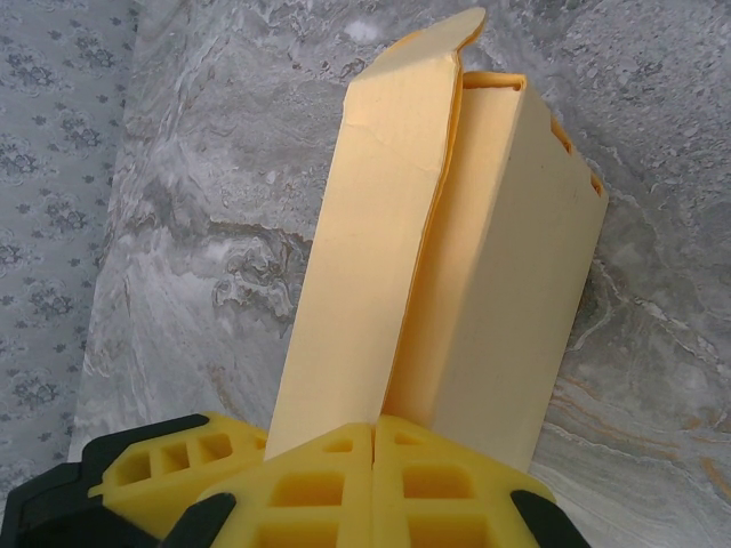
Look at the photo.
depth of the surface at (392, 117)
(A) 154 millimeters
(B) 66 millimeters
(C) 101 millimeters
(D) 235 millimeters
(C) 101 millimeters
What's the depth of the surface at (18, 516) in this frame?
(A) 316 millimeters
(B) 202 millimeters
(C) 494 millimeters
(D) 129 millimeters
(D) 129 millimeters
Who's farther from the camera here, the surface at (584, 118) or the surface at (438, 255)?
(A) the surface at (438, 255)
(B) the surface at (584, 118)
(B) the surface at (584, 118)
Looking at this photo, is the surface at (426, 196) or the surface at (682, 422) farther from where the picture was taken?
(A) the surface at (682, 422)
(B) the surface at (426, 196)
(A) the surface at (682, 422)
